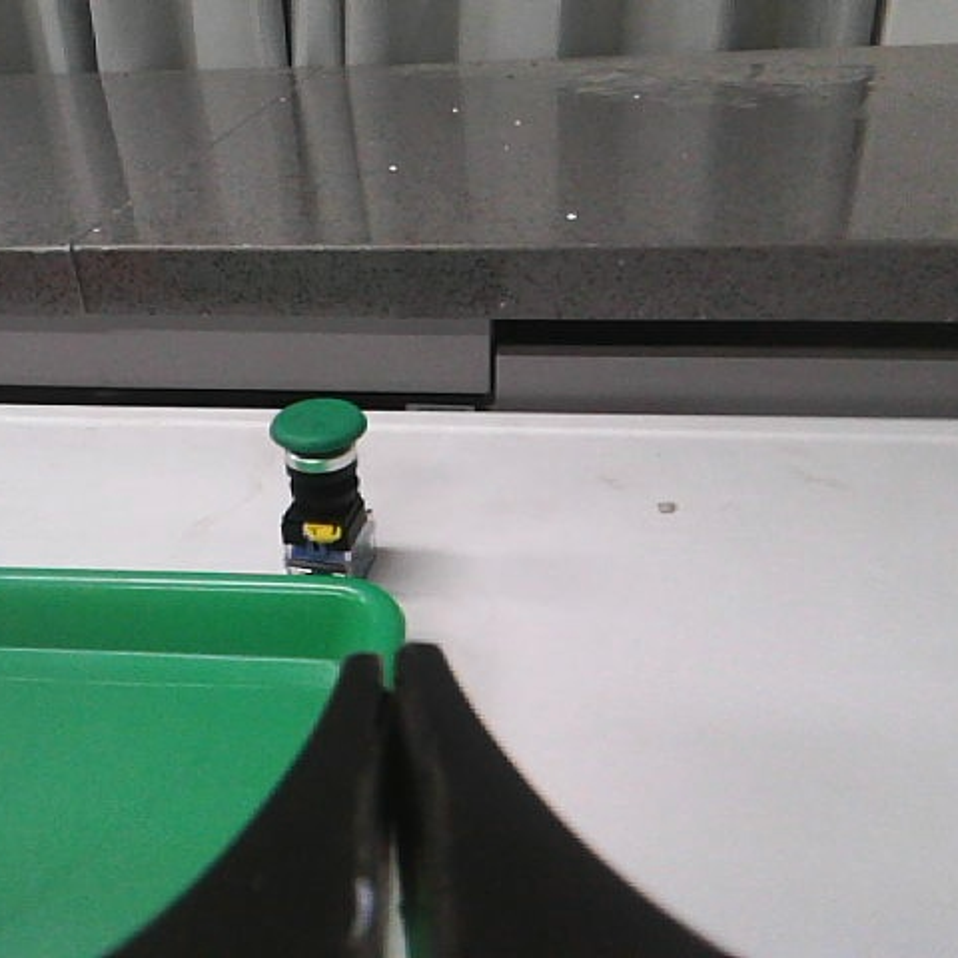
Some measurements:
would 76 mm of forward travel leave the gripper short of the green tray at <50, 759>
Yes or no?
yes
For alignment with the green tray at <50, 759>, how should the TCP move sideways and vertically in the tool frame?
left 119 mm; down 146 mm
